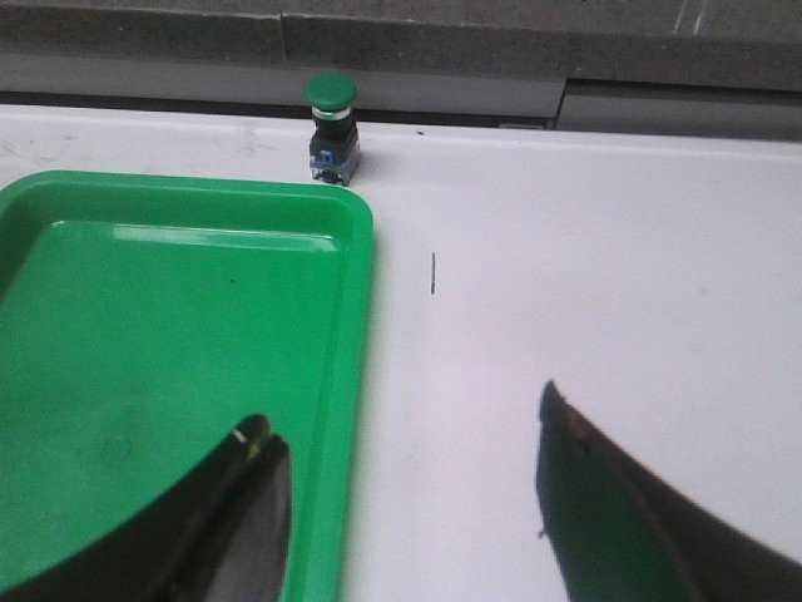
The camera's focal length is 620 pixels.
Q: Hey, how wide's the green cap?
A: About 3.6 cm.
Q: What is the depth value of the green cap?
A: About 43.7 cm.
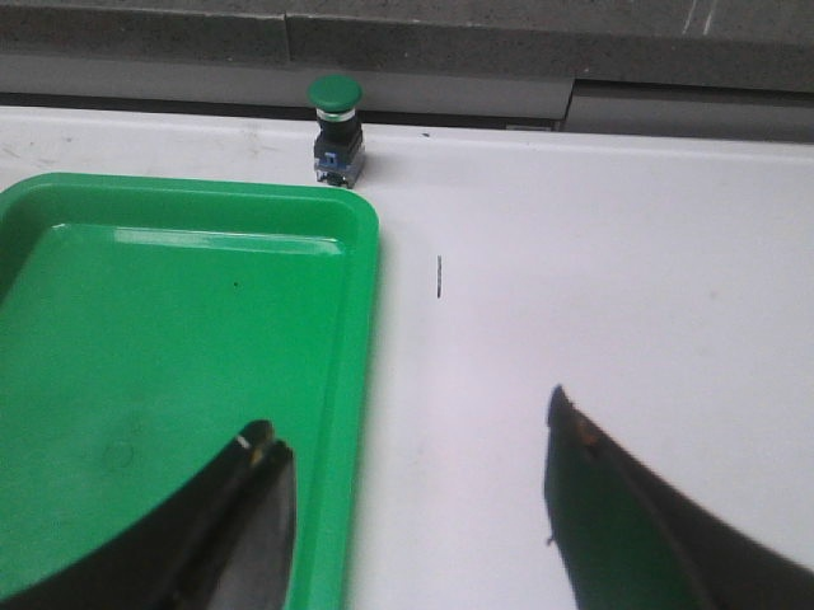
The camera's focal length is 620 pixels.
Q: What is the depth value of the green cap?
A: About 43.9 cm.
